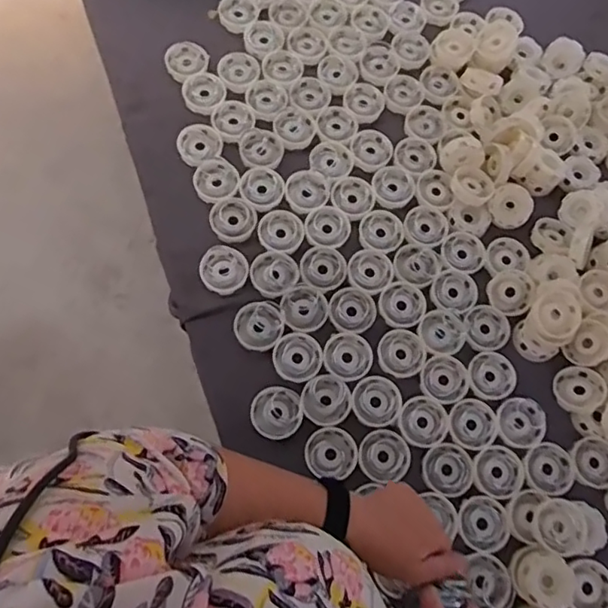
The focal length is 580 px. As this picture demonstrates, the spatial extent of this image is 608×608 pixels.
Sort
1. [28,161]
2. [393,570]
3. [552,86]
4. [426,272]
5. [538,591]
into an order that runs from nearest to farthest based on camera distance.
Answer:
[393,570] < [538,591] < [426,272] < [552,86] < [28,161]

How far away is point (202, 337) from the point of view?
0.74m

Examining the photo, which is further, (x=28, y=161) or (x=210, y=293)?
(x=28, y=161)

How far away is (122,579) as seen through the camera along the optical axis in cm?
23.8

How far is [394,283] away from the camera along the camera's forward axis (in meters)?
0.75

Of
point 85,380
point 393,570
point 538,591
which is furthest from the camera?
point 85,380

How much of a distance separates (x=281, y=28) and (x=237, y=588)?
0.81 m

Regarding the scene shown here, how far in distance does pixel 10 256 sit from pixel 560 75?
1.23 metres

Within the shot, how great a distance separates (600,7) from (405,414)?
0.76 meters

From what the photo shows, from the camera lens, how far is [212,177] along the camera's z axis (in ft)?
2.61

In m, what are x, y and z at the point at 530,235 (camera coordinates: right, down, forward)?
(0.302, -0.091, 0.774)

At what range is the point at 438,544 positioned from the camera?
49.9 centimetres

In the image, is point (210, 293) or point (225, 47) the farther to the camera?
point (225, 47)

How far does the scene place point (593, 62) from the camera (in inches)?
33.22

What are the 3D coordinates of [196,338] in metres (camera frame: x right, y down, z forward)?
(-0.137, 0.044, 0.743)

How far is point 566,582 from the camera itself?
2.063ft

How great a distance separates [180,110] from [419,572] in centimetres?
66.6

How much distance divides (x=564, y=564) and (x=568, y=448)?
12.6cm

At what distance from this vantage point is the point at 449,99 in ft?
2.79

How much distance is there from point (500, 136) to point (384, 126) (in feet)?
0.52

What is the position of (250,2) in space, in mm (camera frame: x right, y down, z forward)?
(-80, -457, 882)

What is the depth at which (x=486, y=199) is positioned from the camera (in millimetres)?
779

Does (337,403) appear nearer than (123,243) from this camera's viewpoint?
Yes
